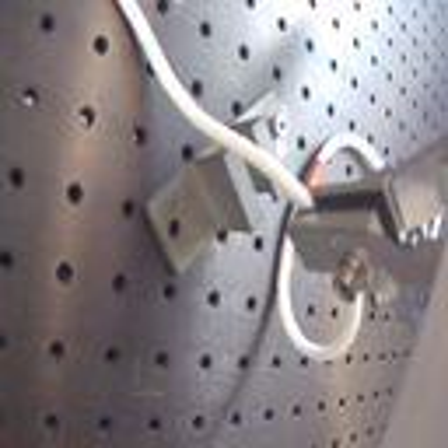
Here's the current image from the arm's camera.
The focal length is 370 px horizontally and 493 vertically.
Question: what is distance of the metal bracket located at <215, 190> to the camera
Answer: Roughly 162mm.

